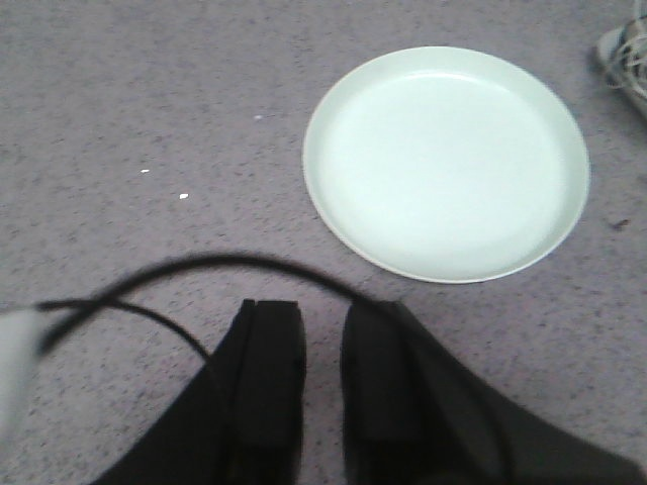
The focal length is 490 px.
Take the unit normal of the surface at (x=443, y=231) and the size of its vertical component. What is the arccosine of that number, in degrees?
2
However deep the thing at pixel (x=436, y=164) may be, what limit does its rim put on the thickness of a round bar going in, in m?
0.17
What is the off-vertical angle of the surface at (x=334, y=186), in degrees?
61
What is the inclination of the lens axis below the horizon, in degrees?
66
